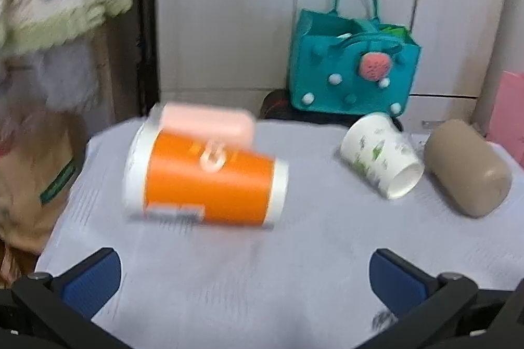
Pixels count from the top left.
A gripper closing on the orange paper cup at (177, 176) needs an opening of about 7.1 centimetres.
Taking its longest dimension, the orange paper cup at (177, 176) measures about 13.6 centimetres.
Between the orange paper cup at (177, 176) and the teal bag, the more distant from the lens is the teal bag.
